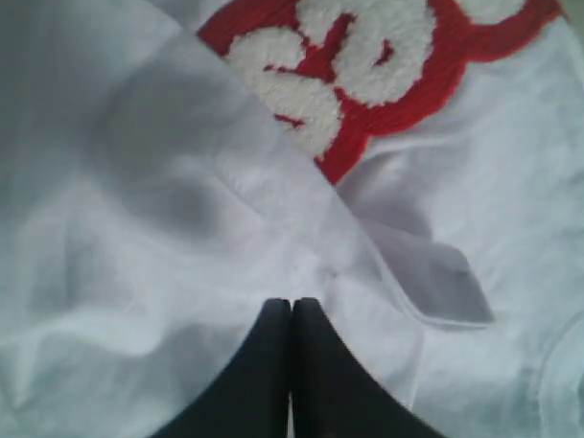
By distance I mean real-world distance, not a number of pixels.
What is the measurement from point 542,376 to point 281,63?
6.02 inches

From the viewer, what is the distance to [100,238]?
13.7 cm

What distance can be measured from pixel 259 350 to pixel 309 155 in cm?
7.8

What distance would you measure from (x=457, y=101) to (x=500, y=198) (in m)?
0.04

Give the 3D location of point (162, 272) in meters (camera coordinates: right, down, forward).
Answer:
(-0.040, 0.016, 0.145)

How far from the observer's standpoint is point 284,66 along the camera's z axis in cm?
15.2

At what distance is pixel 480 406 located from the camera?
0.18 meters

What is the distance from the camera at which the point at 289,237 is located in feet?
0.49

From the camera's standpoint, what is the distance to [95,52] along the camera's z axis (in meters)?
0.13

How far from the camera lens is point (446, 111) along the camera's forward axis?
0.15 meters

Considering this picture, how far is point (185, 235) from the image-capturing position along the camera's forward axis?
0.14 m

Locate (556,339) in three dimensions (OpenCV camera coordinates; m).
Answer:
(0.101, 0.046, 0.184)

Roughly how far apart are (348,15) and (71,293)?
0.380 ft

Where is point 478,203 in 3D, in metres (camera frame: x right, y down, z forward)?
(0.063, -0.005, 0.160)

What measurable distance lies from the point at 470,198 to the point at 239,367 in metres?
0.11

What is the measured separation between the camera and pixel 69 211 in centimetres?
13.2

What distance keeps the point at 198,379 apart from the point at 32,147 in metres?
0.09

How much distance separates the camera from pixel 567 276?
176 millimetres
